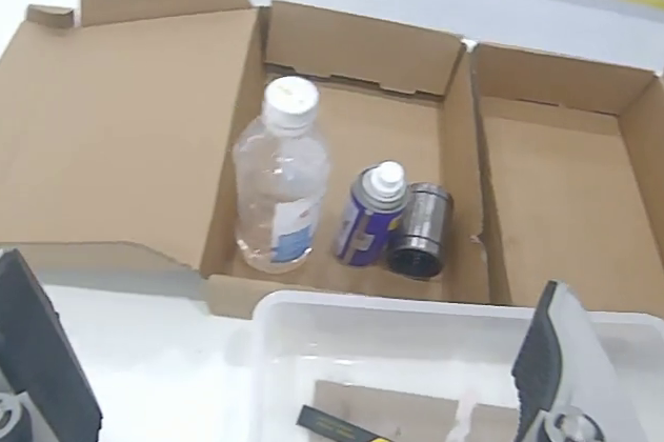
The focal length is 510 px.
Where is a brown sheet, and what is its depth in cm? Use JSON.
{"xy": [384, 415], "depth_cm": 39.3}
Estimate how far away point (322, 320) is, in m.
0.355
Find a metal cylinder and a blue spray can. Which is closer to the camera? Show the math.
Metal cylinder: at (417, 228), depth ≈ 42.2 cm
Blue spray can: at (375, 215), depth ≈ 38.0 cm
Comparison: 38.0 < 42.2
Closer: blue spray can
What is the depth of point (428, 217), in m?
0.428
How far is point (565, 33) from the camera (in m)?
2.047
